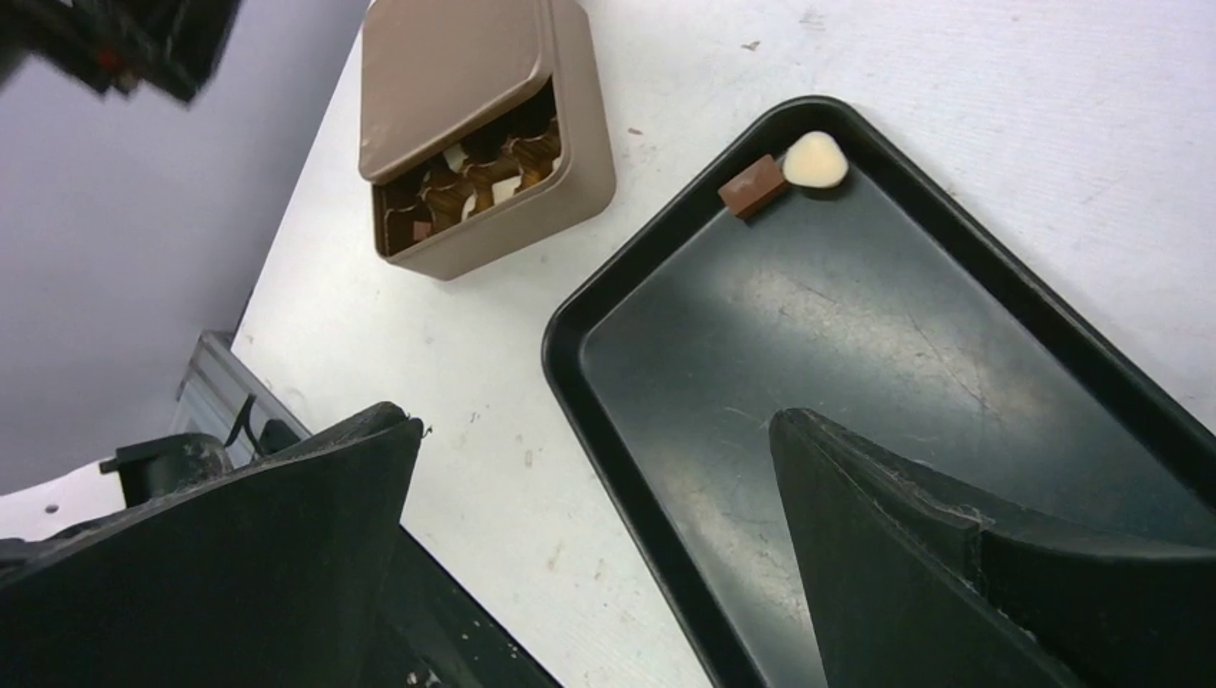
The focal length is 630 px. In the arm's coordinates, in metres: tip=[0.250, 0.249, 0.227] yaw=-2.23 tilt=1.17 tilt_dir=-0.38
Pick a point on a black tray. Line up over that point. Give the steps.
Black tray: at (861, 359)
Going straight down, the gripper lands at: (823, 452)
Error right in the picture ≈ 0.023 m
Error up in the picture ≈ 0.048 m
Picture right, in the arm's axes = (cos(yaw), sin(yaw)) = (cos(-2.23), sin(-2.23)) = (-0.612, -0.790)
Picture up, in the arm's axes = (-sin(yaw), cos(yaw)) = (0.790, -0.612)
Move = error right × picture right + error up × picture up = 0.023 × (-0.612, -0.790) + 0.048 × (0.790, -0.612) = (0.024, -0.048) m
Goal = tip + move = (0.250, 0.249) + (0.024, -0.048) = (0.274, 0.201) m
Distance to move = √(0.024² + (-0.048)²) = 0.054 m
Lined up before the move (within 0.02 m)? 0.054 ≥ 0.02, so no
